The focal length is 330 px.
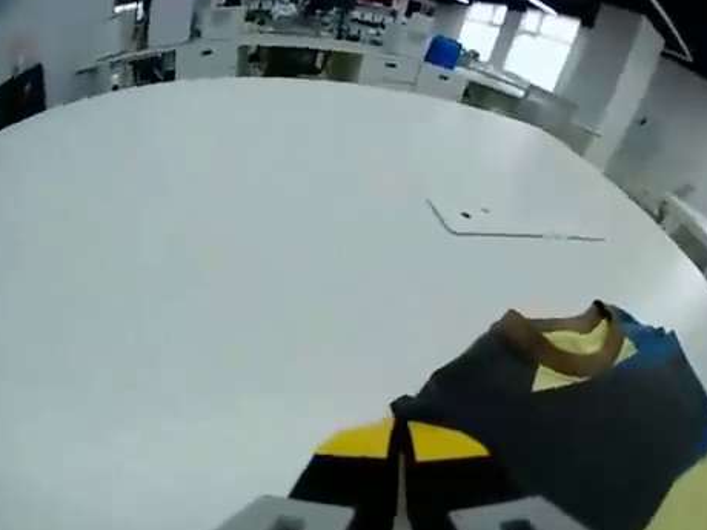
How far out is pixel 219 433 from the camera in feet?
0.415

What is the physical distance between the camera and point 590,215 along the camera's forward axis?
418mm

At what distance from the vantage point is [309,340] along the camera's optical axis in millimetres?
175

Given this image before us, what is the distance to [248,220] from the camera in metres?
0.246

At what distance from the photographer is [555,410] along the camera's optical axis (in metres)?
0.149

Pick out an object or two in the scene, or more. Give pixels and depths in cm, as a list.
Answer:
- white tabletop [200,265]: 20.2 cm

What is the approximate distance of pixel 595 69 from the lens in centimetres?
274.5

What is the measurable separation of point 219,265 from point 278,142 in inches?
8.67

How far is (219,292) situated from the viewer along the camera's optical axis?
0.188 meters

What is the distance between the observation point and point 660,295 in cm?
29.6

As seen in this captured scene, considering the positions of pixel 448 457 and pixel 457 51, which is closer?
pixel 448 457

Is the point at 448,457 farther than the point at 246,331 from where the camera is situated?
No

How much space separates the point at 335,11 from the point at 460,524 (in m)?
6.075

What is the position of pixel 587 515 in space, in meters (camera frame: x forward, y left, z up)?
(0.097, -0.118, -0.132)

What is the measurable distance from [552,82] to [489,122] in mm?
5048

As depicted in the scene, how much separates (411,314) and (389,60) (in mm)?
2153

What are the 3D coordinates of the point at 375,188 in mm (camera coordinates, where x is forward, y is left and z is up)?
(318, -21, 77)

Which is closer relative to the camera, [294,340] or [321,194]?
[294,340]
